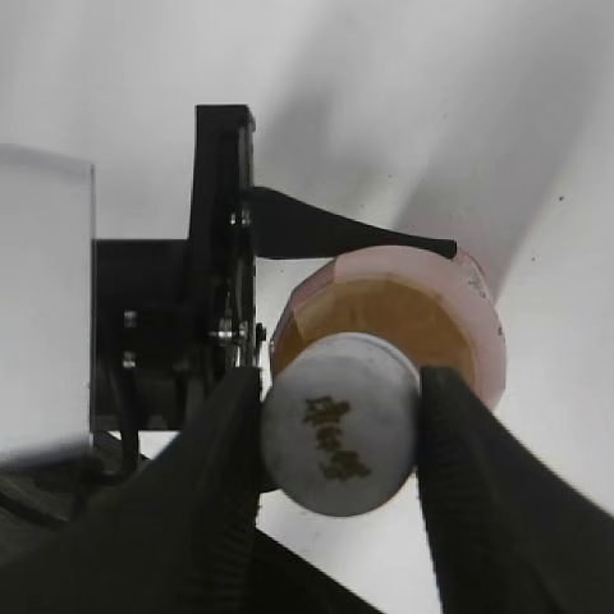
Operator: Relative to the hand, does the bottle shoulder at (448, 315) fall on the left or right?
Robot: right
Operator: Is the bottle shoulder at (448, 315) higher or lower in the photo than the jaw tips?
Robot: higher
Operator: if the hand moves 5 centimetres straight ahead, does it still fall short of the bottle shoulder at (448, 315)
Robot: no
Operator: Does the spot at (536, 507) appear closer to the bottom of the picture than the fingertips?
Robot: yes
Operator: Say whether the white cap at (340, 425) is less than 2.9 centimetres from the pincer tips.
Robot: yes
